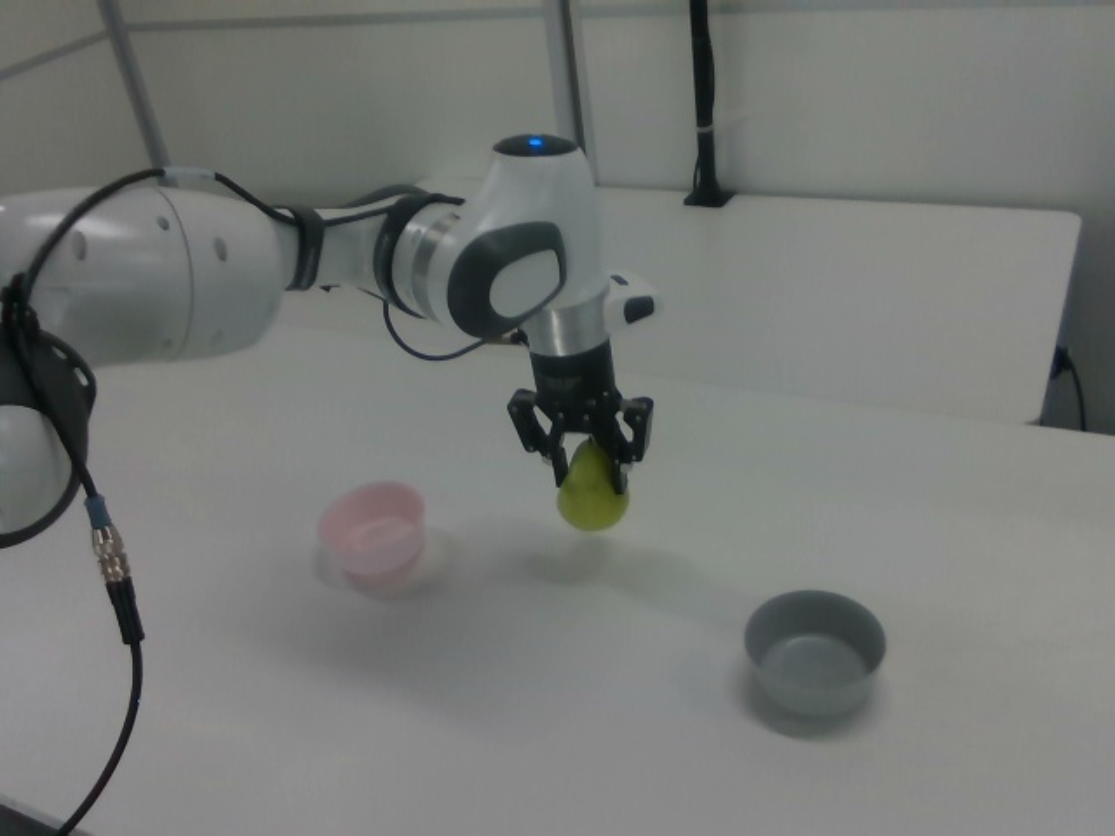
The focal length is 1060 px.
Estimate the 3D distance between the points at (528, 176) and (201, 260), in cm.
28.5
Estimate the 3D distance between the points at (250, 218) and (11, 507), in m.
0.234
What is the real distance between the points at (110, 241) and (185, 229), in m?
0.047
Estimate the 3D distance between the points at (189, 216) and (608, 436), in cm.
46.7
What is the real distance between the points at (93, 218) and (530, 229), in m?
0.328
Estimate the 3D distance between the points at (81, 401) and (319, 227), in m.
0.293
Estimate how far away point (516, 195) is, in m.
0.821
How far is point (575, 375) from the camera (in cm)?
93.6
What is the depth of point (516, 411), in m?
1.012
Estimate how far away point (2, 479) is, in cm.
52.9
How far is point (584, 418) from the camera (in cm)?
98.1
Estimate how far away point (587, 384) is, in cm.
94.4
